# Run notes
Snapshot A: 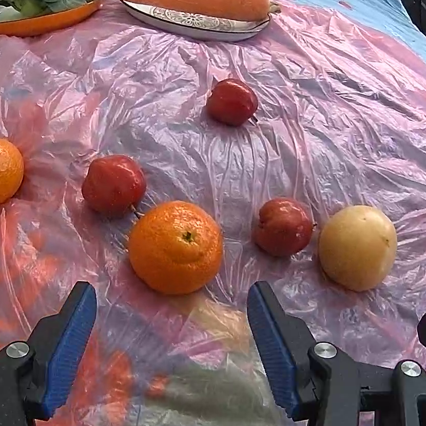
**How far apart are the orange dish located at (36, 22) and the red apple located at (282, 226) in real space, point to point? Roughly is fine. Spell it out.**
Three hundred one millimetres.

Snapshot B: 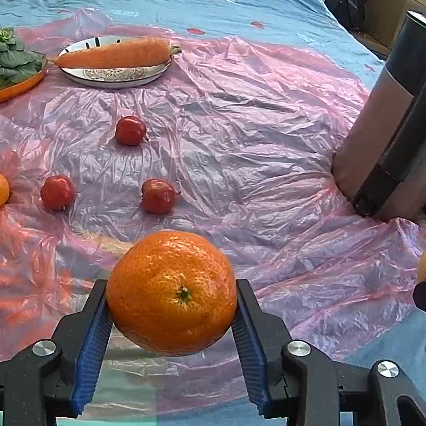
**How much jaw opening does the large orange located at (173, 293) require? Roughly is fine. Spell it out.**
Forty-one millimetres.

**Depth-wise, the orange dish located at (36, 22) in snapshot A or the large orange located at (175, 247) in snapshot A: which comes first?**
The large orange.

